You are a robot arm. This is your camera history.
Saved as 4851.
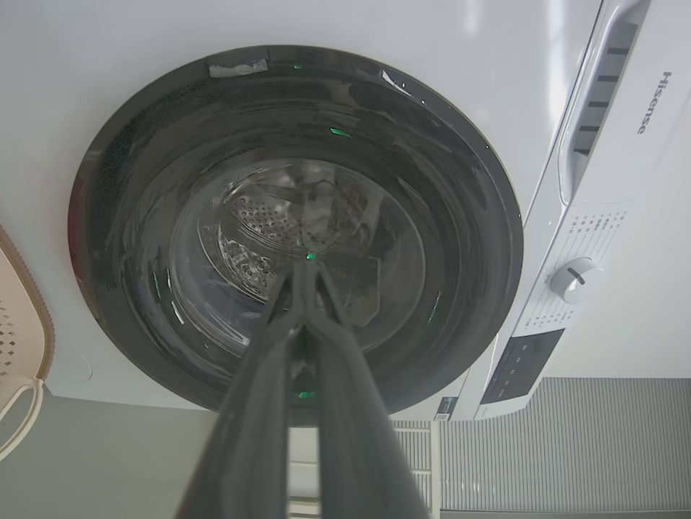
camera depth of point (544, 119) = 35.1 centimeters
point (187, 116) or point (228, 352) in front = point (187, 116)
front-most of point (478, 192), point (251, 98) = point (251, 98)
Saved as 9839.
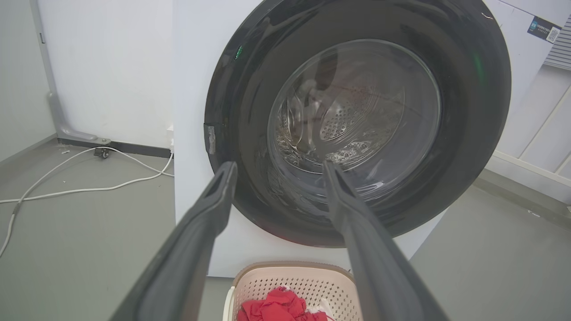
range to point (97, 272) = 55.5 centimeters
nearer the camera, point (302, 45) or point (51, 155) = point (302, 45)
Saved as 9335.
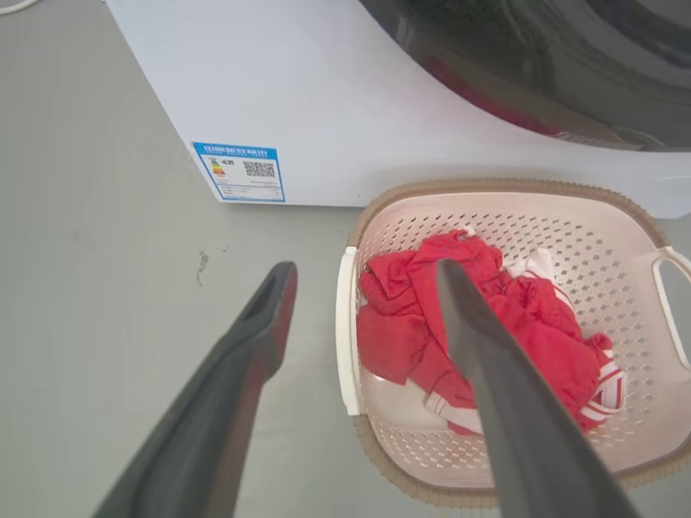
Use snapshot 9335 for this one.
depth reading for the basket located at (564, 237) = 37.4 centimeters
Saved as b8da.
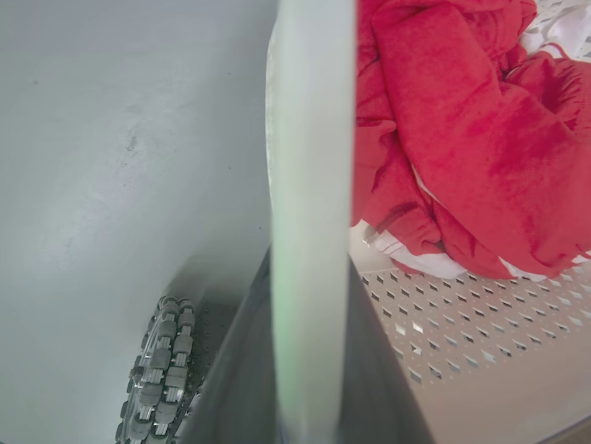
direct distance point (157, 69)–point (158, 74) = 0.4 centimeters
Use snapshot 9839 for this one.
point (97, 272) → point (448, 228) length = 131.8 centimeters
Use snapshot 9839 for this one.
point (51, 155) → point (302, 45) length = 122.1 centimeters
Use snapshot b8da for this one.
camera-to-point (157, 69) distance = 21.7 centimeters
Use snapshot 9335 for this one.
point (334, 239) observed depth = 44.0 centimeters
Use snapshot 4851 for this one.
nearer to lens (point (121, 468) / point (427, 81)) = point (427, 81)
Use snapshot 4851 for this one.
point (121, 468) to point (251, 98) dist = 95.5 centimeters
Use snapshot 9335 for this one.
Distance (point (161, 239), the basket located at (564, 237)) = 46.7 centimeters
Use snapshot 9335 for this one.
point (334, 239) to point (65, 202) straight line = 33.1 centimeters
